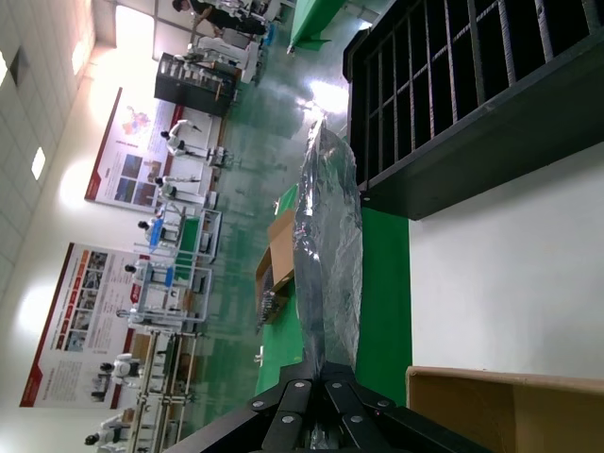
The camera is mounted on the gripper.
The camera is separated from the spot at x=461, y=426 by 397 millimetres.
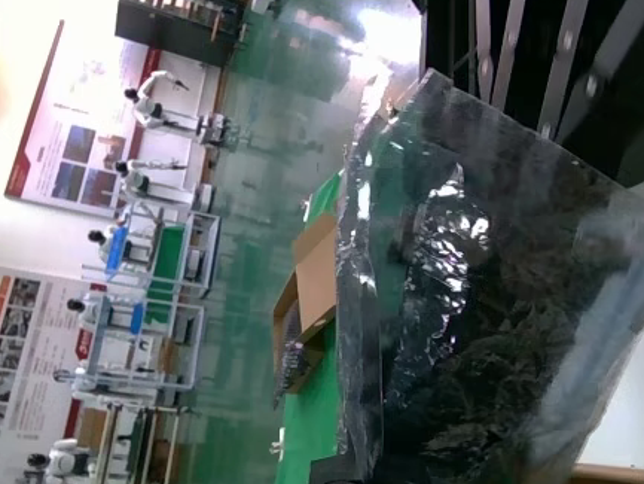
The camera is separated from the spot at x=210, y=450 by 5105 millimetres.
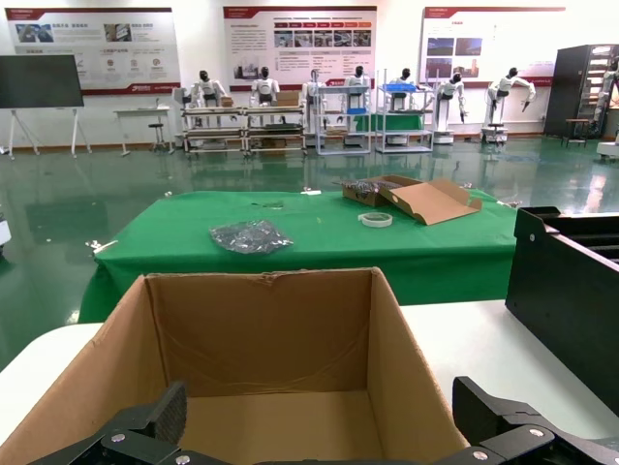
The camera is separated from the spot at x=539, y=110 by 7097 millimetres.
